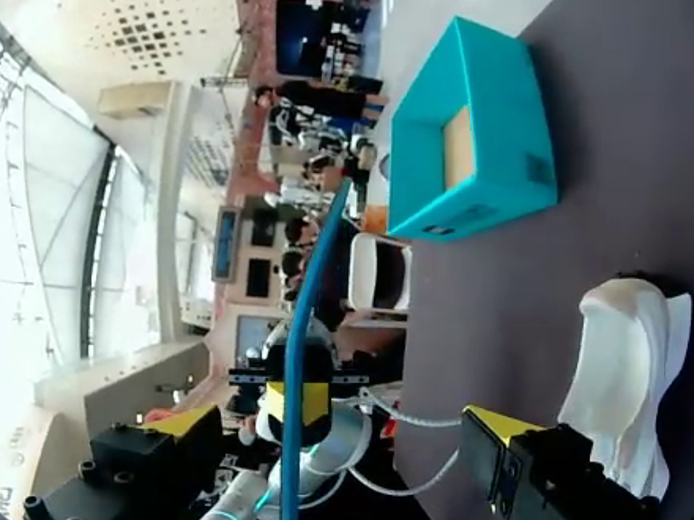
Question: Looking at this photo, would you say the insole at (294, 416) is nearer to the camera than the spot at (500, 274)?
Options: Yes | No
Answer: Yes

